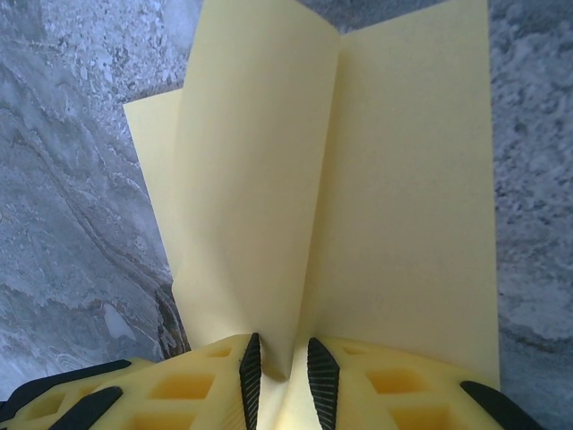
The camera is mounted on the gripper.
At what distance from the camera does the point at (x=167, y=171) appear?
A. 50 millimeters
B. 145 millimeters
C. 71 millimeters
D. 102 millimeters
D
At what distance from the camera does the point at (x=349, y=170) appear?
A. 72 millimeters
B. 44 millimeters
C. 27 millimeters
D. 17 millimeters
A
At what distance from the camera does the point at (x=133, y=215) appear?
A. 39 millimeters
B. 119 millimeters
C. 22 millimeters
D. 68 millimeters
B
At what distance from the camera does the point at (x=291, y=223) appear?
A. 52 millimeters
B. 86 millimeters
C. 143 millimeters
B
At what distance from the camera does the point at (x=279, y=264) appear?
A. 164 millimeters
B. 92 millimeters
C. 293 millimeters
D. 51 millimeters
B
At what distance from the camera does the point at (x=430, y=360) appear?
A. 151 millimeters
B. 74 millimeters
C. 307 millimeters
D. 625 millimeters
B
